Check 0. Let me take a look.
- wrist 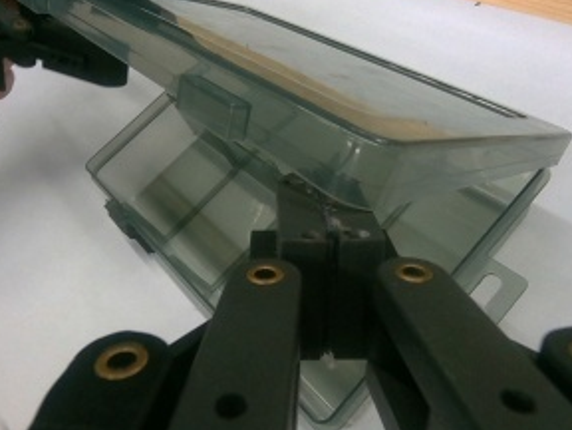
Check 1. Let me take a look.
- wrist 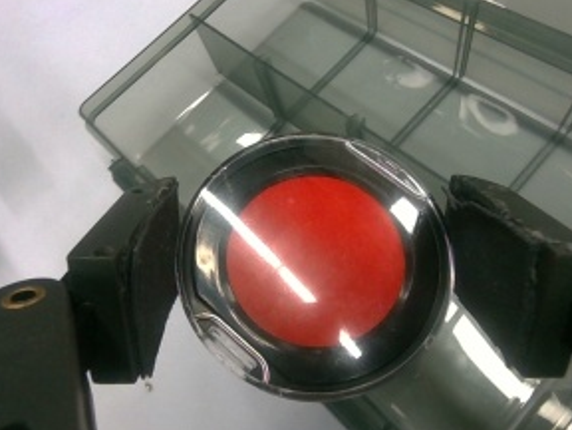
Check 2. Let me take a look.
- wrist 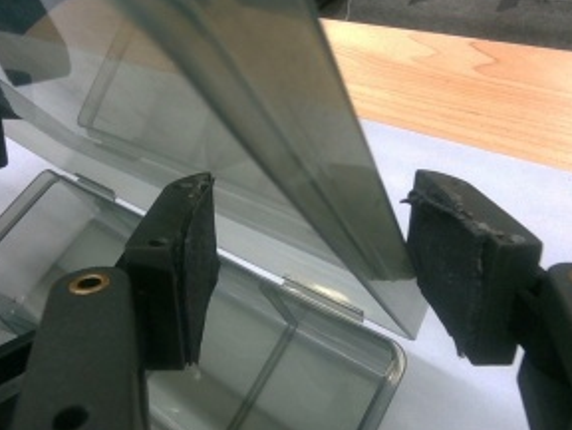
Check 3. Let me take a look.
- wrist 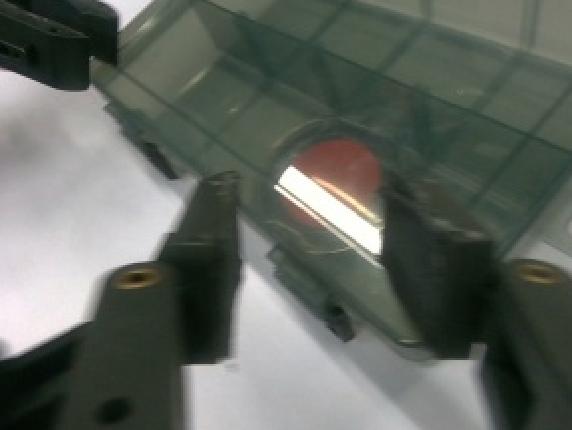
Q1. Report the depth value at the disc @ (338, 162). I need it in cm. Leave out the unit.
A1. 17.4

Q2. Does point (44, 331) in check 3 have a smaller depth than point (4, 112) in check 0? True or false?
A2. true

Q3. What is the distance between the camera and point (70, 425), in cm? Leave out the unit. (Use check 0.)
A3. 5.0

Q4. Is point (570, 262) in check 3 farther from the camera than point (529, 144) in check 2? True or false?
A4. false

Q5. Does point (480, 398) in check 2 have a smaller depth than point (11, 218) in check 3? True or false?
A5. true

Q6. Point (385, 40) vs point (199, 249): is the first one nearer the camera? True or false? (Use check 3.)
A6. false

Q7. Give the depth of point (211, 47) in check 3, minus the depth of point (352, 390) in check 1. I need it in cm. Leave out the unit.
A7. 16.8

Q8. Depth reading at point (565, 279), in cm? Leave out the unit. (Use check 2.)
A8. 7.2

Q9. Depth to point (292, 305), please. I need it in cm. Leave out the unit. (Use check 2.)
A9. 18.4

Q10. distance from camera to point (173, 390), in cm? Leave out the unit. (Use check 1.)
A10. 16.5

